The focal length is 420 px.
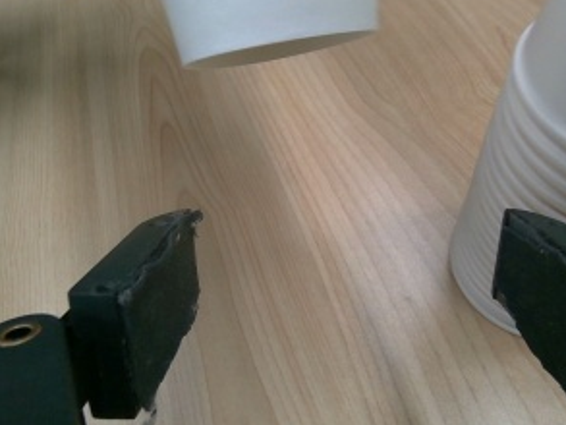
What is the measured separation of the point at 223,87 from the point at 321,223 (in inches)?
4.93

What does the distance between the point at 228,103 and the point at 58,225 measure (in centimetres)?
11.9

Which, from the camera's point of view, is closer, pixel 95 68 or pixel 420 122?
pixel 420 122

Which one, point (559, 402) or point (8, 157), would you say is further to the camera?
point (8, 157)

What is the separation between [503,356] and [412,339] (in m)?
0.035

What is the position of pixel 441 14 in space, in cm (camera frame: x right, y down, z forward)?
(11.1, -13.9, 28.6)

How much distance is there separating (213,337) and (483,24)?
261 mm

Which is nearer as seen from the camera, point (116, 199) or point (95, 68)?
point (116, 199)

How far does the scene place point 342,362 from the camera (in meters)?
0.167

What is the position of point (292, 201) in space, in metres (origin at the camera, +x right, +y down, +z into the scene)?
(0.005, -0.005, 0.216)

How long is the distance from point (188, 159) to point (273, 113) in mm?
58

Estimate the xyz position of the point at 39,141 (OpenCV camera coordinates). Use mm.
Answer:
(-153, -44, 274)

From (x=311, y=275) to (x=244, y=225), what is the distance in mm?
45

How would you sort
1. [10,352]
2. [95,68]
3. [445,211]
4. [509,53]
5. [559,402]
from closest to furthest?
[10,352], [559,402], [445,211], [509,53], [95,68]

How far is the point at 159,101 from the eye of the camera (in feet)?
0.913

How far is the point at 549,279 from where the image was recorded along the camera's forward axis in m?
0.075

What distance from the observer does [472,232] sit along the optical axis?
15.3 centimetres

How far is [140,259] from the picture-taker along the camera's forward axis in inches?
3.04

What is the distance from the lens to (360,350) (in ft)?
0.553

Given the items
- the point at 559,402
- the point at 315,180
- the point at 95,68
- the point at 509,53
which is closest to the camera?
the point at 559,402

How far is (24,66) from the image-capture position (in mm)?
325

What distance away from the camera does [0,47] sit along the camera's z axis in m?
0.345

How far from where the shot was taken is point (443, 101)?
23.9 cm
